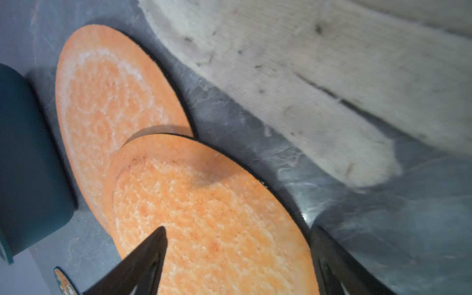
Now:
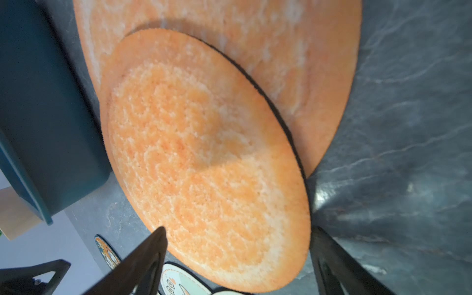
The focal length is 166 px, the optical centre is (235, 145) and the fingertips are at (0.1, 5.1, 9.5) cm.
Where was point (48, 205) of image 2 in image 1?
[11, 248]
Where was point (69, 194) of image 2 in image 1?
[34, 233]
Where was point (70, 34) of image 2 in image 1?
[51, 107]
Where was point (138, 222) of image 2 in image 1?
[96, 257]
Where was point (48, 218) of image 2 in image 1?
[9, 258]
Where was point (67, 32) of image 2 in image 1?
[48, 105]
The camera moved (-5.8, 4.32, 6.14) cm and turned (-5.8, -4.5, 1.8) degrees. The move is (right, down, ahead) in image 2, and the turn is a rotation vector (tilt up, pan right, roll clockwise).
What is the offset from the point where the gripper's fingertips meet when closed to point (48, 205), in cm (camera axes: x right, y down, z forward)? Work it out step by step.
Match in image 1: (11, 248)
Lens distortion: small, but non-square pixels can throw off triangulation
Estimated depth ≈ 16.4 cm
Right of the camera ≈ -18.6 cm
Down from the camera ≈ 5.6 cm
From the fingertips = (right, down, depth) − fingertips = (-18.6, 5.6, 16.4) − (0.1, 5.1, 9.5) = (-18.7, 0.5, 6.9) cm
If I closed now, would that point be between the fingertips? no
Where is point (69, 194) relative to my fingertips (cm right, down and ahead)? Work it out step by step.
Match in image 1: (34, 233)
Lens distortion: small, but non-square pixels can throw off triangulation
Estimated depth ≈ 17.7 cm
Right of the camera ≈ -17.9 cm
Down from the camera ≈ 4.9 cm
From the fingertips = (right, down, depth) − fingertips = (-17.9, 4.9, 17.7) − (0.1, 5.1, 9.5) = (-18.0, -0.2, 8.2) cm
If I closed now, would that point be between the fingertips? no
